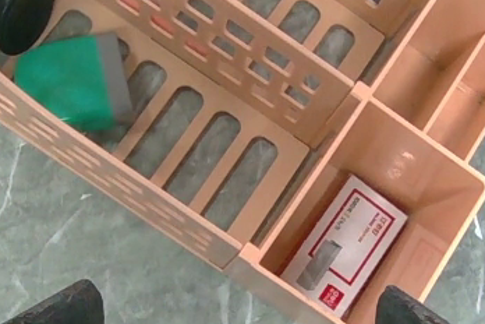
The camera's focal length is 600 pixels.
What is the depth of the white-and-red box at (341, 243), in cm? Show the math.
True size ≈ 3.7 cm
Opposite edges: (316, 225), (375, 267)
Apparent size = √((375 − 316)² + (267 − 225)²) = 72 px
Depth = focal length × true size ÷ apparent size = 600 × 3.7 ÷ 72 = 30.8 cm
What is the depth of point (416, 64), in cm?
33.0
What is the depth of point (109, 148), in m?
0.31
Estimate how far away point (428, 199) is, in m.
0.29
